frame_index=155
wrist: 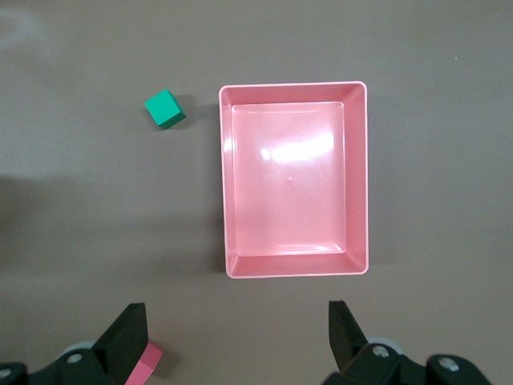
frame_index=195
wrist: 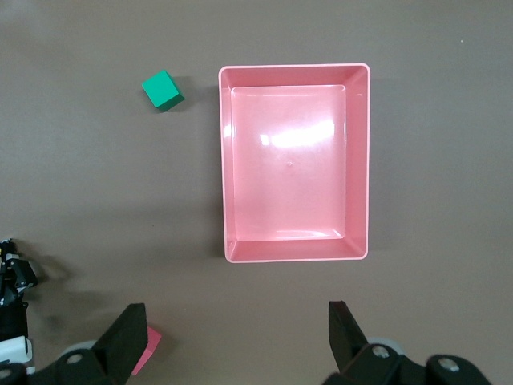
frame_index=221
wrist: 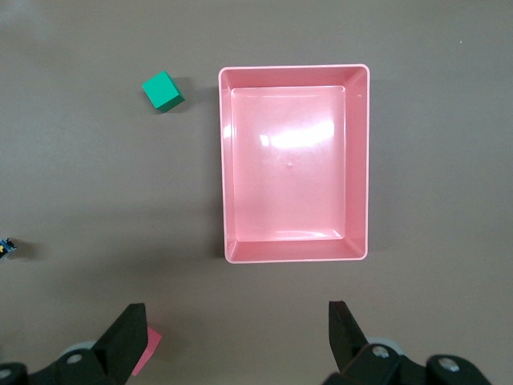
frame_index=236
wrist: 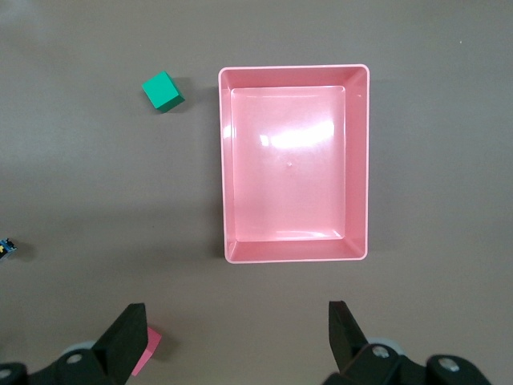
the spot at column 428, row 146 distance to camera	598mm
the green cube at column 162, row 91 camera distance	539mm
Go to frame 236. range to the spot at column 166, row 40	577mm
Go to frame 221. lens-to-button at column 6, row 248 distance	603mm
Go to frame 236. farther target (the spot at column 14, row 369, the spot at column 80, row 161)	the spot at column 80, row 161
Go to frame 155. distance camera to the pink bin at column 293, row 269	552mm
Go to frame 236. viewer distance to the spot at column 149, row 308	641mm
